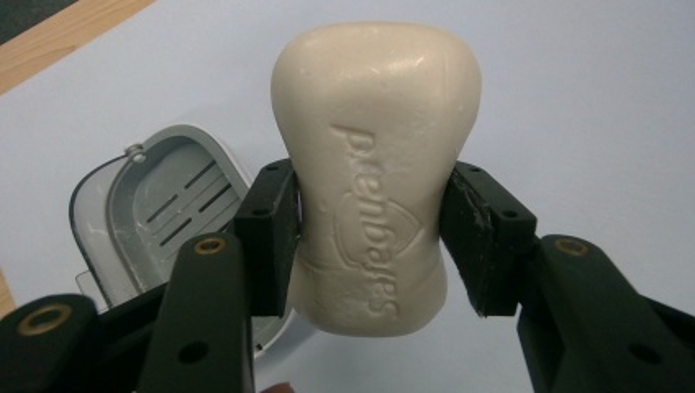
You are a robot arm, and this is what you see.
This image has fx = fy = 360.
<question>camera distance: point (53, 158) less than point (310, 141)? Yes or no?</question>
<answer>No.</answer>
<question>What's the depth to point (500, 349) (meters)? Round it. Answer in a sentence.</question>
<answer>The camera is separated from point (500, 349) by 0.20 metres.</answer>
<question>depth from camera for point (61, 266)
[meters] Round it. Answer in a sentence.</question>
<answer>The picture puts point (61, 266) at a depth of 0.22 metres.</answer>
